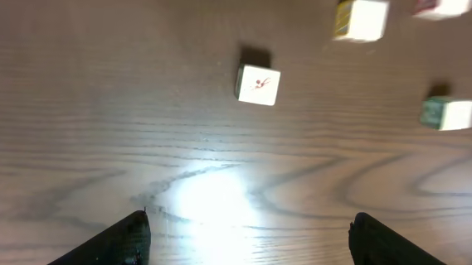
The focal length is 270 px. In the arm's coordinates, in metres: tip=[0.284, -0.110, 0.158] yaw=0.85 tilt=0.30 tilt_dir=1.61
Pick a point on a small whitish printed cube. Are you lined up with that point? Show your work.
Small whitish printed cube: pixel (257, 84)
Spot straight below the gripper: (210, 123)
Error right in the image ~ 0.038 m
Error up in the image ~ 0.039 m
Image right, in the arm's axes = (cos(yaw), sin(yaw)) = (cos(0.85), sin(0.85)) = (0.660, 0.751)
Image up, in the arm's axes = (-sin(yaw), cos(yaw)) = (-0.751, 0.660)
Move = error right * image right + error up * image up = 0.038 * (0.660, 0.751) + 0.039 * (-0.751, 0.660) = (-0.004, 0.054) m
New position = tip + move = (0.284, -0.110) + (-0.004, 0.054) = (0.280, -0.056) m
Distance to move = sqrt((-0.004)**2 + 0.054**2) = 0.054 m
Lined up (within 0.02 m)? 0.054 >= 0.02, so no
